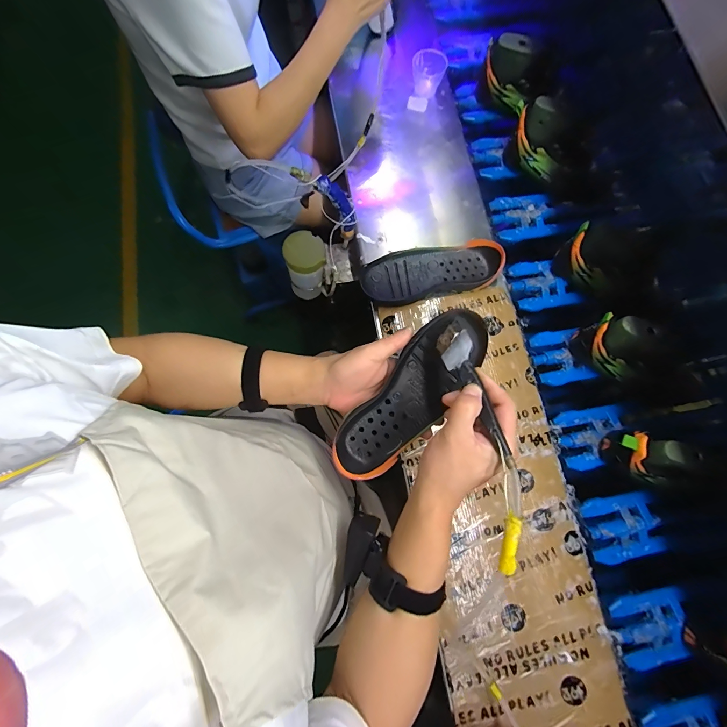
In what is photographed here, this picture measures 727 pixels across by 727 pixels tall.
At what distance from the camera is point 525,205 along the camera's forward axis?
623mm

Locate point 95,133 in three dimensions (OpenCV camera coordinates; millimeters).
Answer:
(-949, -814, 1186)

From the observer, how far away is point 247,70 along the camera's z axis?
47.1 cm

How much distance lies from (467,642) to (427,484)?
301 mm

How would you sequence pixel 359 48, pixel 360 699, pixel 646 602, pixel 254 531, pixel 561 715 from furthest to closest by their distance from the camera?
pixel 359 48, pixel 646 602, pixel 561 715, pixel 360 699, pixel 254 531

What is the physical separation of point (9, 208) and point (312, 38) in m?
1.49

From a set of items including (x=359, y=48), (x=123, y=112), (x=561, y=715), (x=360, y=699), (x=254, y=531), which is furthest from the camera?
(x=123, y=112)

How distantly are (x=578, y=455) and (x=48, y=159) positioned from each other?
1838 millimetres

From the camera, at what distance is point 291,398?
0.41 metres

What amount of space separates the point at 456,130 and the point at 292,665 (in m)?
0.78

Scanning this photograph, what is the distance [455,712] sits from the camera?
1.404 ft

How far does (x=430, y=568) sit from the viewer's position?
0.31m

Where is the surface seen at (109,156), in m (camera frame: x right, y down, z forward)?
(-0.948, -0.773, 1.252)

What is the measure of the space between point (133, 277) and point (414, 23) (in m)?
1.30

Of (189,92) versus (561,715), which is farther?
(189,92)

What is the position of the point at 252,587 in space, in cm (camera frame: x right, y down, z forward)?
(-7.5, 15.2, 22.6)

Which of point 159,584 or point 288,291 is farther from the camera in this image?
point 288,291

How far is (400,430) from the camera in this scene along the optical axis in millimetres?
408

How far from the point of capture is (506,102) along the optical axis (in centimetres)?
63.0

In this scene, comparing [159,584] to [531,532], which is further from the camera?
[531,532]

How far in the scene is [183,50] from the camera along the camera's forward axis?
0.46 metres

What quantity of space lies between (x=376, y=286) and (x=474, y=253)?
0.562 feet

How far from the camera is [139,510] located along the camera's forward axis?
0.680 feet
